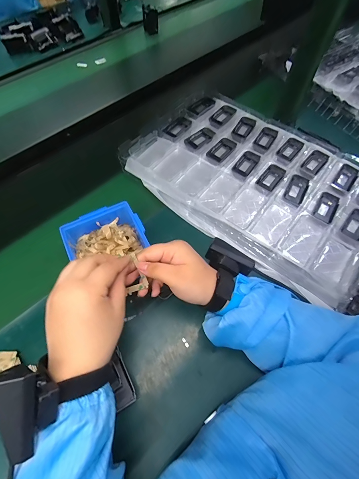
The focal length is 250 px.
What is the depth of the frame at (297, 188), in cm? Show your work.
Edges: (302, 177), (290, 203)
True size ≈ 5.8 cm
Apparent size = √((302 − 290)² + (203 − 177)²) = 29 px
Distance = focal length × true size / apparent size = 250 × 5.8 / 29 = 50.0 cm
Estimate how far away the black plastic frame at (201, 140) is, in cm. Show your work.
Edges: (188, 146), (211, 130)
True size ≈ 6.4 cm
Apparent size = √((211 − 188)² + (146 − 130)²) = 28 px
Distance = focal length × true size / apparent size = 250 × 6.4 / 28 = 57.1 cm
